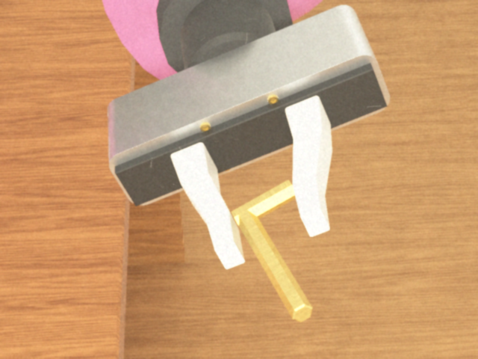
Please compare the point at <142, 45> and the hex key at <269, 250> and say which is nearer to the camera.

The closer one is the hex key at <269, 250>.

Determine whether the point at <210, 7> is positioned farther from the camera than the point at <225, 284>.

No

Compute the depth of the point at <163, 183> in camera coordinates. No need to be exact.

I'd say 0.48 m.

